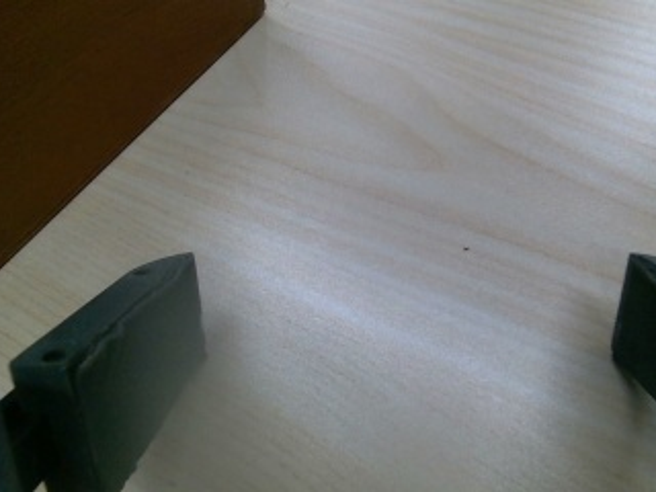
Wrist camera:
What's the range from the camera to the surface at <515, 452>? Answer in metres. The surface at <515, 452> sits about 0.086m away.
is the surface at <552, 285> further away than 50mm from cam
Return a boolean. True
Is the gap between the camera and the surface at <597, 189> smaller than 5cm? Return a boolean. False
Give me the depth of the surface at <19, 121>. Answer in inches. Roughly 4.4in.
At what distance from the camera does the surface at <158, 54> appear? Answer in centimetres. 13.2cm or so.
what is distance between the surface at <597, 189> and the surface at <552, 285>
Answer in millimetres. Estimated: 32mm.
